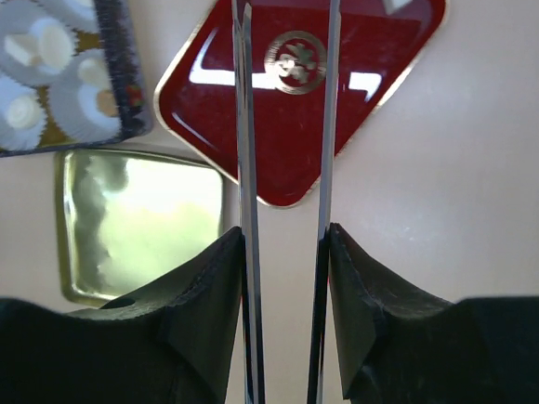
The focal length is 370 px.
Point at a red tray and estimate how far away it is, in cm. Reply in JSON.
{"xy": [381, 44], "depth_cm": 31.8}
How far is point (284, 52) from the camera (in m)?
0.327
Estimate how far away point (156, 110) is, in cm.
33.4
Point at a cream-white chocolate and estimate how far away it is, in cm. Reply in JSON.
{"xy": [23, 113], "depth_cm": 34.7}
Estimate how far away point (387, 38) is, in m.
0.316
